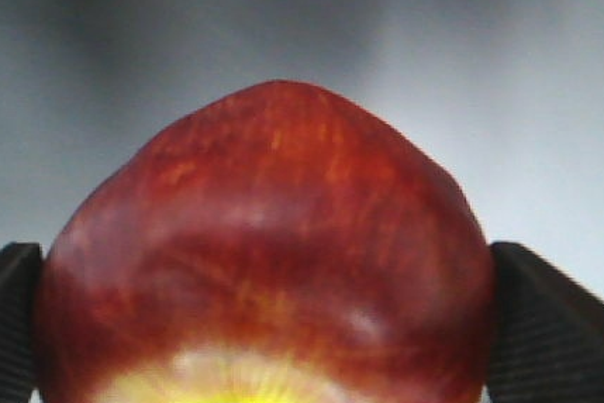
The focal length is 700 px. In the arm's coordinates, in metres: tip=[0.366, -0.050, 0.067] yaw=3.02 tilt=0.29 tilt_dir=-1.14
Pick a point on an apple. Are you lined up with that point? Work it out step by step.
Apple: at (265, 213)
Going straight down, the gripper lands at: (273, 299)
Error right in the image ~ 0.002 m
Error up in the image ~ 0.020 m
Image right, in the arm's axes = (cos(yaw), sin(yaw)) = (cos(3.02), sin(3.02)) = (-0.993, 0.121)
Image up, in the arm's axes = (-sin(yaw), cos(yaw)) = (-0.121, -0.993)
Move = error right * image right + error up * image up = 0.002 * (-0.993, 0.121) + 0.020 * (-0.121, -0.993) = (-0.004, -0.020) m
Goal = tip + move = (0.366, -0.050) + (-0.004, -0.020) = (0.362, -0.070) m
Distance to move = sqrt((-0.004)**2 + (-0.020)**2) = 0.02040 m
Lined up (within 0.02 m)? 0.02040 >= 0.02, so no
